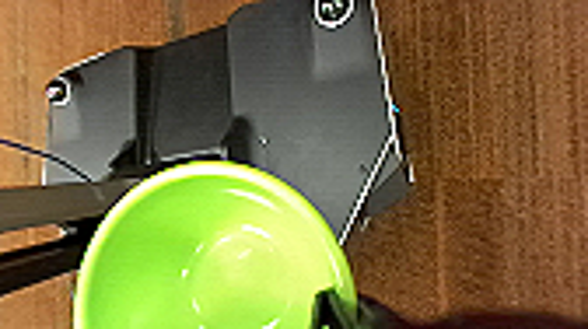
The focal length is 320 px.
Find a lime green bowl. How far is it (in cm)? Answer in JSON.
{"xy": [215, 253], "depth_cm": 17.0}
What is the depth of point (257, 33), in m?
0.49
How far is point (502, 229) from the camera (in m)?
0.63
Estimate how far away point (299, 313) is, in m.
0.15
